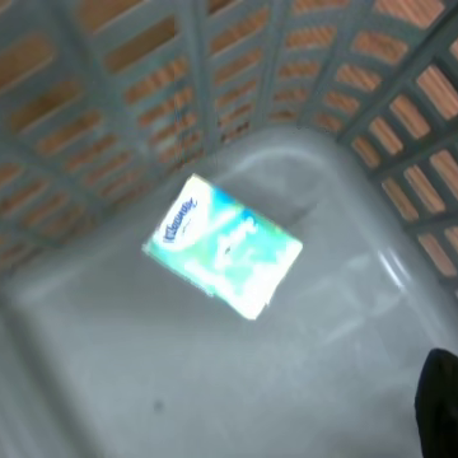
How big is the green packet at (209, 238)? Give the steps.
True size ≈ 7.2 cm
Opposite edges: (167, 212), (279, 283)
Size in the image = √((279 − 167)² + (283 − 212)²) = 133 px
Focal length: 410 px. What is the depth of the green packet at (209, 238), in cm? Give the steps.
Depth = focal length × true size ÷ size in the image = 410 × 7.2 ÷ 133 = 22.2 cm
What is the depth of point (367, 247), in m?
0.25
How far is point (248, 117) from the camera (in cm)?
22.1
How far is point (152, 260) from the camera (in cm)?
25.6
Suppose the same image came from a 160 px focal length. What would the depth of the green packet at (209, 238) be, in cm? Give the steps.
Depth = focal length × true size ÷ size in the image = 160 × 7.2 ÷ 133 = 8.7 cm
